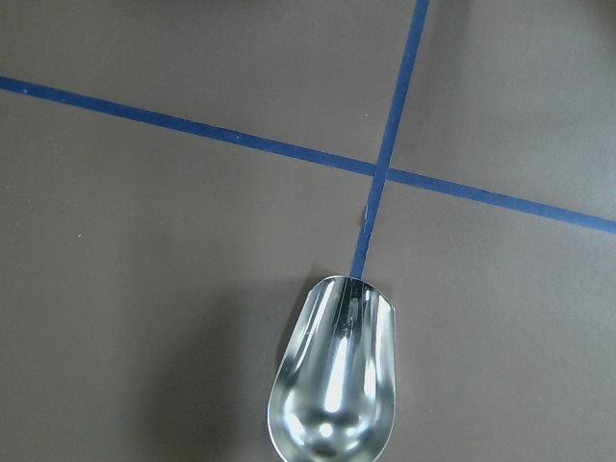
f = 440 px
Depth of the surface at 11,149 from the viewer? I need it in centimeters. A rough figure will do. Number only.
35

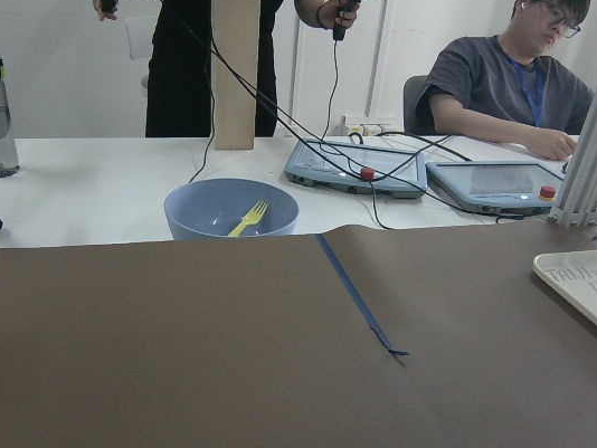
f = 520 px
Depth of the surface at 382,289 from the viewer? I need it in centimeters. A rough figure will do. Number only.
59

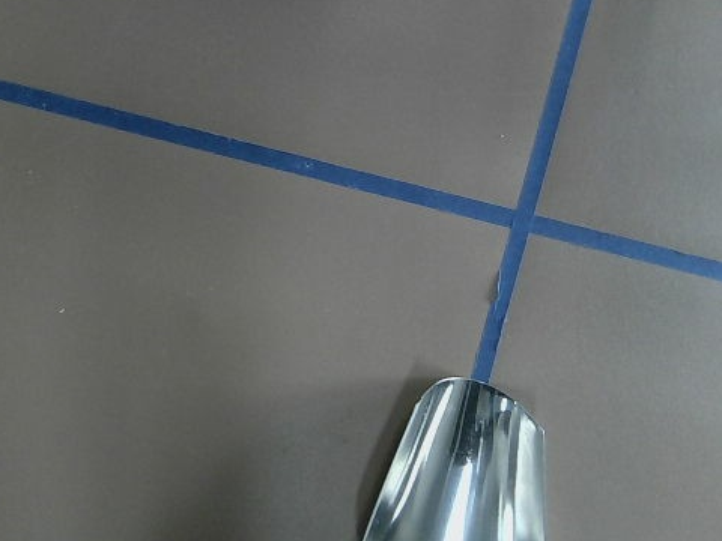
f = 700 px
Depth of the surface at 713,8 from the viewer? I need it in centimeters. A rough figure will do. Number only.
37

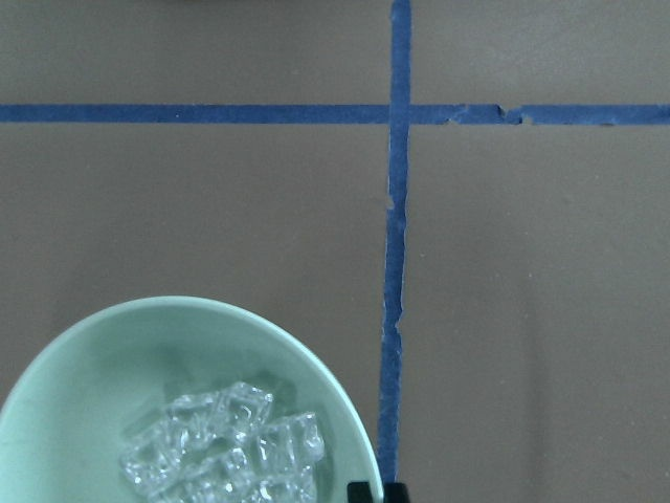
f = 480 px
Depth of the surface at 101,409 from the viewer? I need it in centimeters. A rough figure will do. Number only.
21

